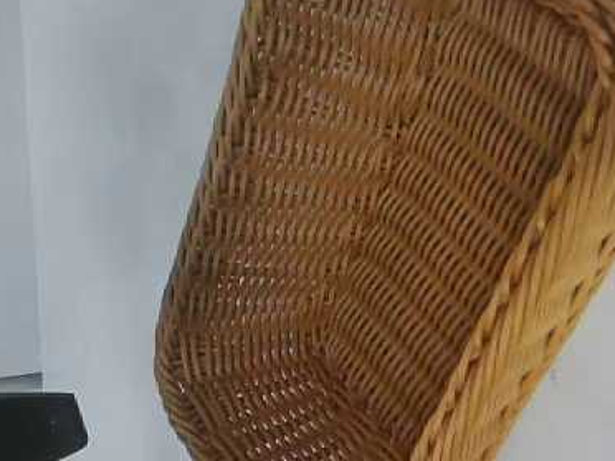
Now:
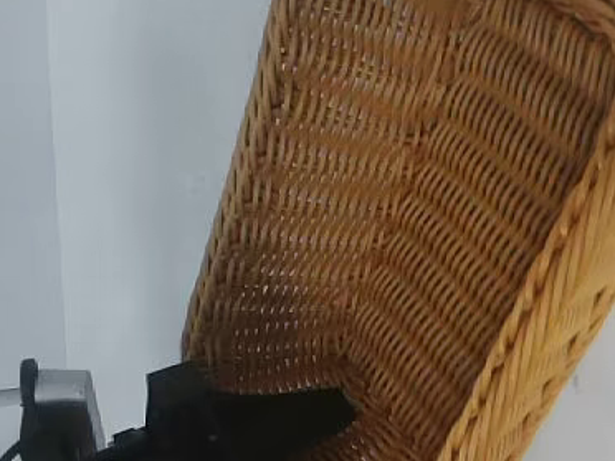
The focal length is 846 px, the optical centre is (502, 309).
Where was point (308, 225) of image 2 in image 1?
[285, 216]
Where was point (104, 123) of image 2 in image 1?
[79, 111]
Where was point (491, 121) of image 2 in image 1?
[470, 114]
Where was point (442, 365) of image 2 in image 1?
[419, 358]
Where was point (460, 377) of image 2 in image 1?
[437, 370]
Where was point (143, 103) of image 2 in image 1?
[118, 91]
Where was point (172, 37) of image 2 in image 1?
[148, 25]
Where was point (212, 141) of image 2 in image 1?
[188, 131]
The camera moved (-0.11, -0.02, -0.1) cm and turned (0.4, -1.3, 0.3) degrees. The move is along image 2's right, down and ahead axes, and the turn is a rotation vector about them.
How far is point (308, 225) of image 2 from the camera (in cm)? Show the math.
Same point in image 1: (285, 216)
Lens distortion: small
With the camera's turn undone = (285, 216) rotated by (-0.4, 1.3, -0.3) degrees = (305, 224)
Shift in x = 305 - 308 = -3 px, too small to triangulate
Depth by eye ≈ 39.2 cm
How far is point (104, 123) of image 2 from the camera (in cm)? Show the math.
Same point in image 1: (79, 111)
Lens distortion: small
With the camera's turn undone = (79, 111) rotated by (-0.4, 1.3, -0.3) degrees = (102, 121)
Shift in x = 102 - 104 = -2 px, too small to triangulate
Depth by eye ≈ 64.8 cm
